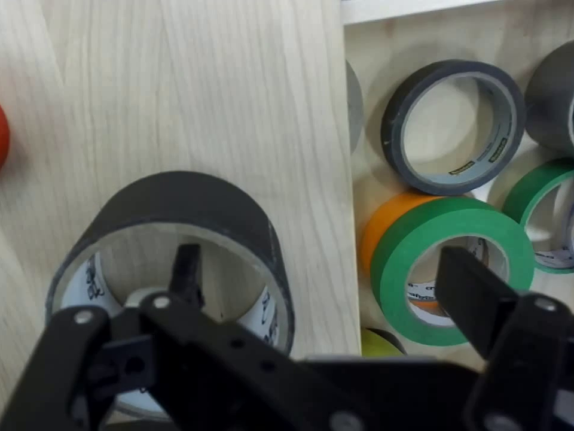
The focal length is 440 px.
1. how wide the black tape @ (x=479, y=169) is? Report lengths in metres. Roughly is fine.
0.10
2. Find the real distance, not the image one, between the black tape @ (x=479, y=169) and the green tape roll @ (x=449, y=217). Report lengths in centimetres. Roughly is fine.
5
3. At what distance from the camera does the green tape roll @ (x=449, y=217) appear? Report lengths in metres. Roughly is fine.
0.31
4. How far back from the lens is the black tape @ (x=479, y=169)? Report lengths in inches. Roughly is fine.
13
